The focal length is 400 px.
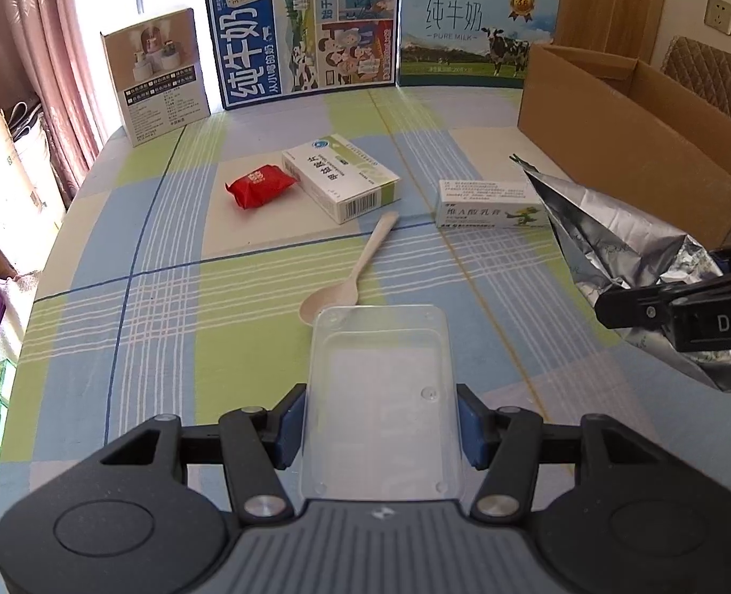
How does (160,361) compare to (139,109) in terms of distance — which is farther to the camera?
(139,109)

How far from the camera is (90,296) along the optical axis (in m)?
0.304

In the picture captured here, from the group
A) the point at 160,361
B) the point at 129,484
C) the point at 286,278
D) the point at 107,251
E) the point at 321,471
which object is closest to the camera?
the point at 129,484

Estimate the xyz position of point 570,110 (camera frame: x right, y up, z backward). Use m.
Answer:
(0.225, 0.208, -0.365)

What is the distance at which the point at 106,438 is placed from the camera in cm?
21.9

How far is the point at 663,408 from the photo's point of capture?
21.9 cm

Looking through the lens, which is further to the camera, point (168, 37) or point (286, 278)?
point (168, 37)

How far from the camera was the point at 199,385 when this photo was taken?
25.1 cm

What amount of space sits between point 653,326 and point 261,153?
1.432ft

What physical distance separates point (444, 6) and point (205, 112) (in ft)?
1.311

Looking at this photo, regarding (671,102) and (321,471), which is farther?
(671,102)

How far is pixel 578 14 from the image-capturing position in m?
0.613

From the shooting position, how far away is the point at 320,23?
1.557ft

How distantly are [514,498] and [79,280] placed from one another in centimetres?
40.4

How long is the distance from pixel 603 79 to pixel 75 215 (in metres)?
0.730

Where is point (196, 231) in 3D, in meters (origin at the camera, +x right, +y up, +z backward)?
(-0.163, 0.062, -0.355)

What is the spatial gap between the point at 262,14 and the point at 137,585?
60.4 centimetres

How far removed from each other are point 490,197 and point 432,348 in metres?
0.225

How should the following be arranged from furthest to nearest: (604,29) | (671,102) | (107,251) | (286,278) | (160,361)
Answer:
(604,29) → (671,102) → (107,251) → (286,278) → (160,361)

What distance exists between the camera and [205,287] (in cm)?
30.9

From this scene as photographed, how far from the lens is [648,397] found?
226 millimetres

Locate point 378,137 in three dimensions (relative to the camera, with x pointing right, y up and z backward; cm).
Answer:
(1.5, 19.5, -46.3)

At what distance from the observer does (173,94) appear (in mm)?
473
